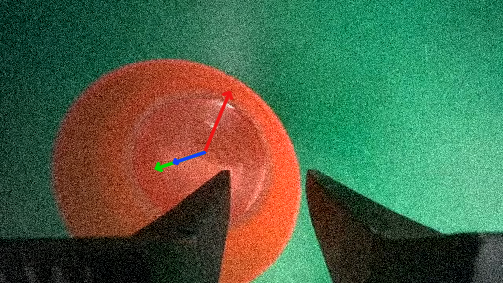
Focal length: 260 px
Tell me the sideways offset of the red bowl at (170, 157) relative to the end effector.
left by 6.0 cm
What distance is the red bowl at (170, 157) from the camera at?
15.4 cm
